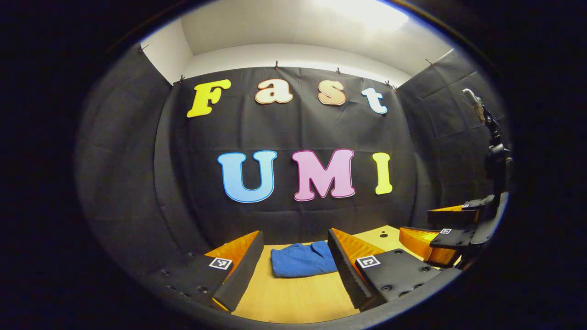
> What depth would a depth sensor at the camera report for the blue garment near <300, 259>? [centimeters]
56.3 centimetres
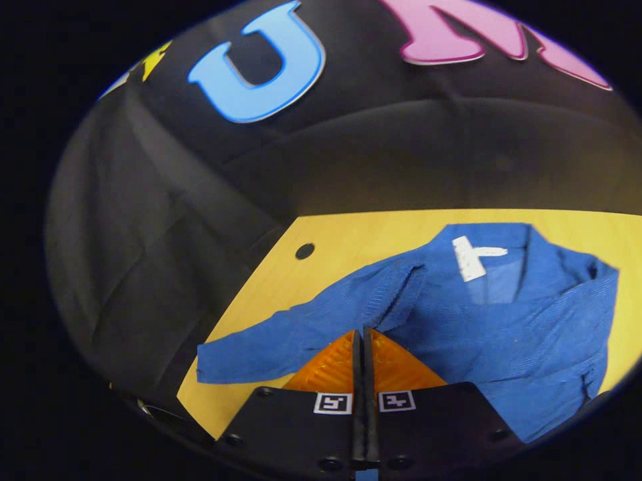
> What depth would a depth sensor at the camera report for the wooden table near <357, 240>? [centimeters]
44.6 centimetres
